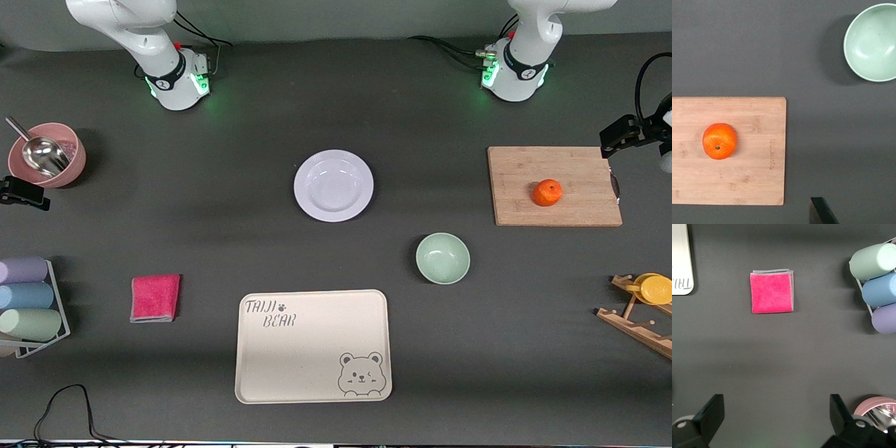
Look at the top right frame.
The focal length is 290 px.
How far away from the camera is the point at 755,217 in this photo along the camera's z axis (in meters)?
0.653

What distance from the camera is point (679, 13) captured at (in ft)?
1.749

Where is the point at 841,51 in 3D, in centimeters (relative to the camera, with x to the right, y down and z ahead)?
(11.1, -11.7, 58.1)

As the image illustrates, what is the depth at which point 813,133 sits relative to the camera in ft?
2.023

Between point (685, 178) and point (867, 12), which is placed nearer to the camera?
point (867, 12)

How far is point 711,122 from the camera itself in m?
0.577

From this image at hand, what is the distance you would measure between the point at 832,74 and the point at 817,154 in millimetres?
169

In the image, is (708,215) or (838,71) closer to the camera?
(838,71)

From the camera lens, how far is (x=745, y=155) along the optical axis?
602mm

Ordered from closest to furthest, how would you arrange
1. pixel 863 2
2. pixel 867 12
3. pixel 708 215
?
pixel 867 12 < pixel 863 2 < pixel 708 215

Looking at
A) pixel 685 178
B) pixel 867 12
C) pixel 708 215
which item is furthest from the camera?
pixel 708 215

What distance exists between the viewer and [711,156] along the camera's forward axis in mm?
542

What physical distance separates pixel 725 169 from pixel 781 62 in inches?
9.88

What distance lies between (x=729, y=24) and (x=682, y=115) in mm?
205

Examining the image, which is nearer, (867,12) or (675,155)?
(867,12)

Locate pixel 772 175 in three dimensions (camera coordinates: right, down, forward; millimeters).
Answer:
(-26, 134, 618)

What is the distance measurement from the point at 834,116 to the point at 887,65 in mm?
137

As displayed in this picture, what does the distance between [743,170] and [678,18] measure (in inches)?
13.23

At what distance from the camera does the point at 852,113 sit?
614mm

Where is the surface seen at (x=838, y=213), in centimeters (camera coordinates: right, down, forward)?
(12.0, 22.5, 66.7)

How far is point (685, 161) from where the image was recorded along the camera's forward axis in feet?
1.947

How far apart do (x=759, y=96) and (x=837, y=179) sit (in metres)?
0.248

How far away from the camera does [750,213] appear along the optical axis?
0.649 m
